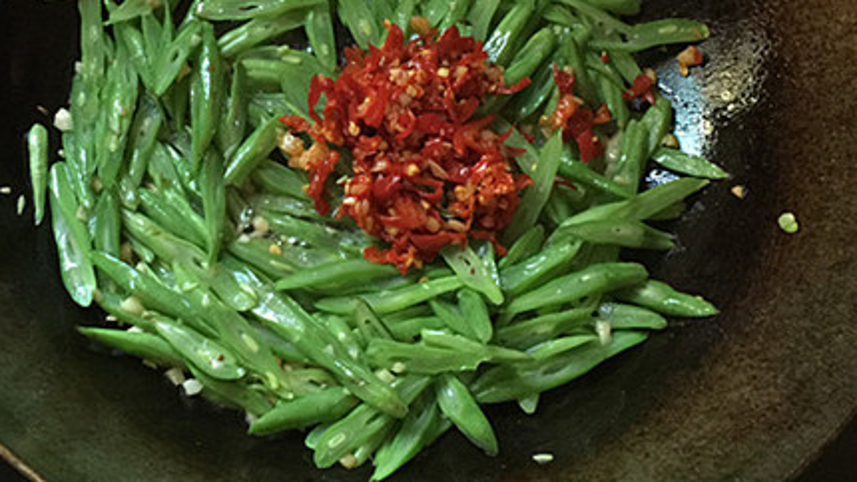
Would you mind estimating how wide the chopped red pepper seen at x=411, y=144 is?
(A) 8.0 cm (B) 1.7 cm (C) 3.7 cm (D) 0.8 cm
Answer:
A
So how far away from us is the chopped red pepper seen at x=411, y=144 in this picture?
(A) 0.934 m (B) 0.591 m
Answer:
B
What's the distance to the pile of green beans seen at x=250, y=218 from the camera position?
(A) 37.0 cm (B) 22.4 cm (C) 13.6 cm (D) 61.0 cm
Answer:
D
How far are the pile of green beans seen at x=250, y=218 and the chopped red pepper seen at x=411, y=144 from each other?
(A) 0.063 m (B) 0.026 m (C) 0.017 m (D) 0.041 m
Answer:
A
